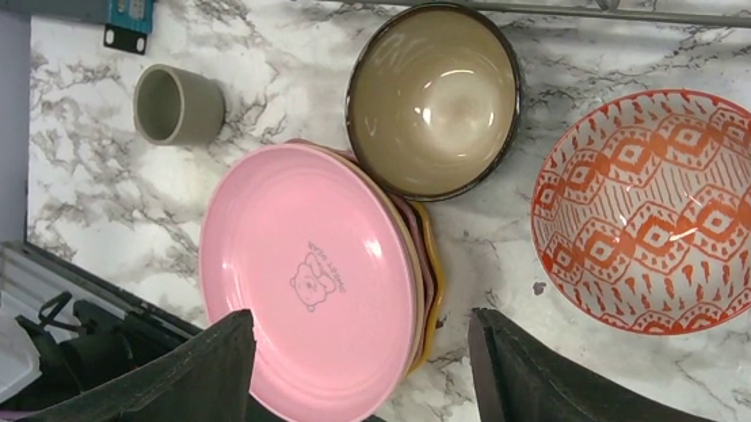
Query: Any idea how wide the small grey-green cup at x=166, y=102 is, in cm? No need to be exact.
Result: Approx. 8 centimeters.
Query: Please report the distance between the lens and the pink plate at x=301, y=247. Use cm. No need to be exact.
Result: Approx. 39 centimeters.
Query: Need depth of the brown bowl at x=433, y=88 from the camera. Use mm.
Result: Approx. 352 millimeters.
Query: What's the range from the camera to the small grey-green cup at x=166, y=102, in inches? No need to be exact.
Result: Approx. 19 inches.
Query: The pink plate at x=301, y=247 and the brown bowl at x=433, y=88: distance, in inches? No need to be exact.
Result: Approx. 6 inches.
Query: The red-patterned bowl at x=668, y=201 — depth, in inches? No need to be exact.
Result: Approx. 12 inches.
